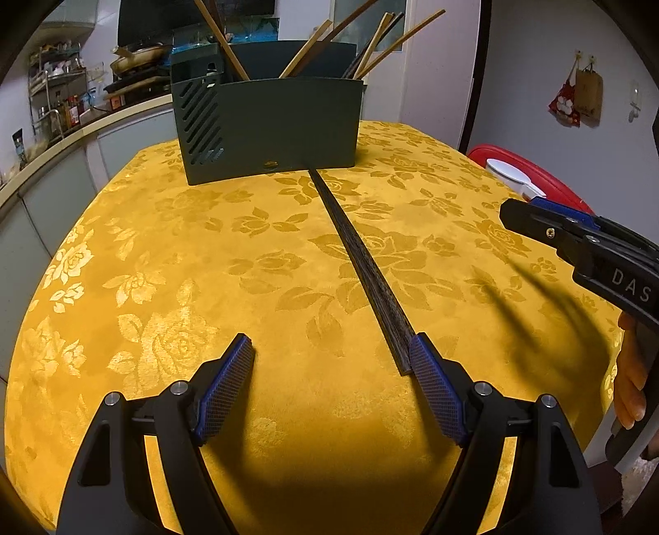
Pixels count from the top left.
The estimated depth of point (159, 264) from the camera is 16 centimetres.
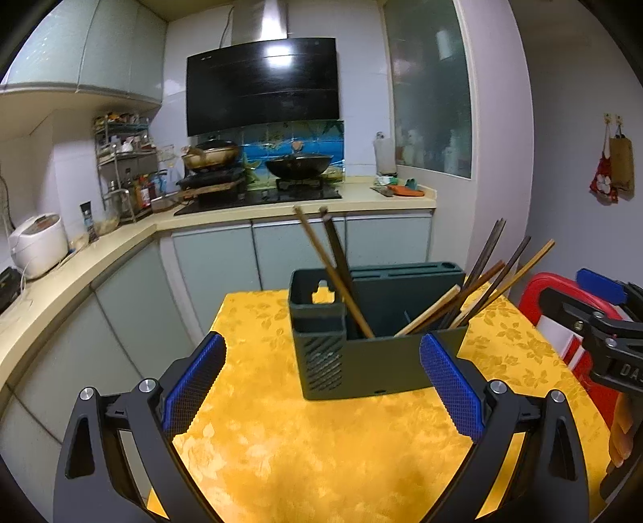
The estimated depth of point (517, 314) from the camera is 41 centimetres.
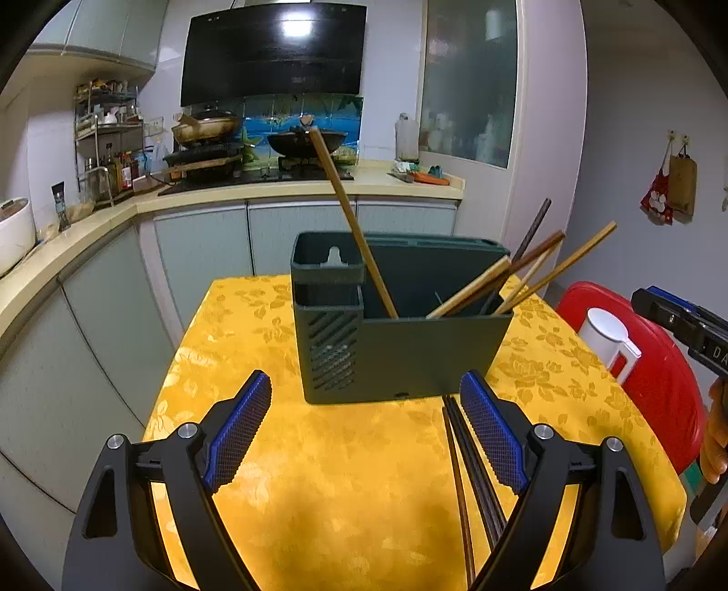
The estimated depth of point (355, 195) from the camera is 88 centimetres.
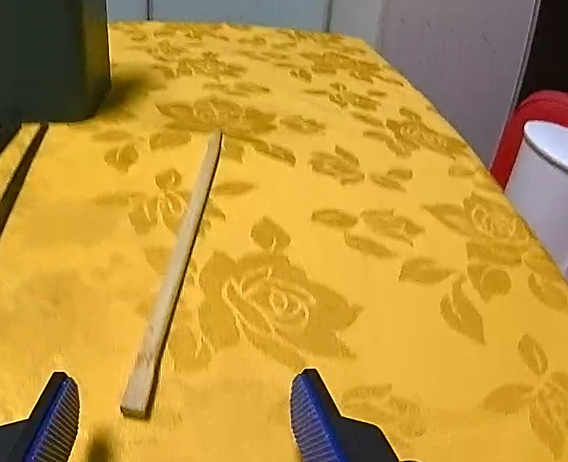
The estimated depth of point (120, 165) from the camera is 25 centimetres.
